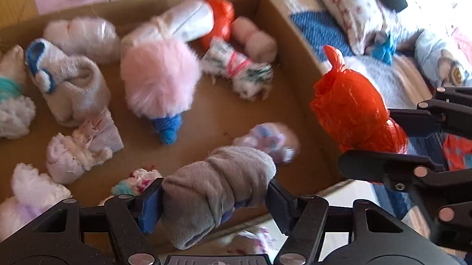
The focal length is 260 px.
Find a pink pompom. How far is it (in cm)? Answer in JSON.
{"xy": [160, 73], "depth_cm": 17.2}
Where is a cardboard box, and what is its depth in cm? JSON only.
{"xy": [219, 117], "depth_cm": 22.6}
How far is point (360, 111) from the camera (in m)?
0.118
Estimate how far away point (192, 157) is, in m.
0.204
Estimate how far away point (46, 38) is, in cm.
19.4
